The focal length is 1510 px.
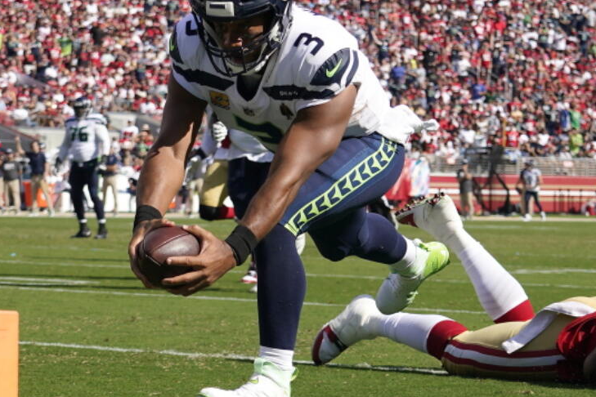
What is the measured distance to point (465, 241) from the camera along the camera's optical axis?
22.4ft

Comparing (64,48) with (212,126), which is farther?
(64,48)

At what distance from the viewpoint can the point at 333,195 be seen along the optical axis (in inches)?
200

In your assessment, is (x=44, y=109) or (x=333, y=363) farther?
(x=44, y=109)

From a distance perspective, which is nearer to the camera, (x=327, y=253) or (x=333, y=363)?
(x=327, y=253)

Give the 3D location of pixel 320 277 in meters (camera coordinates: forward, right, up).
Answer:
(13.56, 0.21, -0.71)

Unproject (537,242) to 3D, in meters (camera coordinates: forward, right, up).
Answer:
(20.97, 3.34, -0.61)

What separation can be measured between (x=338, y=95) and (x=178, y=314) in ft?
16.6

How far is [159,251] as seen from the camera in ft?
14.2

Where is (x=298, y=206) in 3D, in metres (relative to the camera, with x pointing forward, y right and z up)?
(4.92, 0.00, -0.03)

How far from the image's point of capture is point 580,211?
124 ft

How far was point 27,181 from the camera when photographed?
3236 centimetres

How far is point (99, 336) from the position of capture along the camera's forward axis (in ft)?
27.1

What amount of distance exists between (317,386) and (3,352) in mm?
3025

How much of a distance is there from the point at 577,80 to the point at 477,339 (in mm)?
36024

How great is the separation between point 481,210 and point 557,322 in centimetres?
2991

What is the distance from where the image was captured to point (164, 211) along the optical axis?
504cm

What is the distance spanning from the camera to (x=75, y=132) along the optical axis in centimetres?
1799

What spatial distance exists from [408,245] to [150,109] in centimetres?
2890

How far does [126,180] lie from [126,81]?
3.30m

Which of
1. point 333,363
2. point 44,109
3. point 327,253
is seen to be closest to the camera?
point 327,253

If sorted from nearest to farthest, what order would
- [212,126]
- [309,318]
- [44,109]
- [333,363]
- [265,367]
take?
[265,367]
[333,363]
[309,318]
[212,126]
[44,109]

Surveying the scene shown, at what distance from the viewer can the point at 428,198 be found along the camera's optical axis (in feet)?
22.3
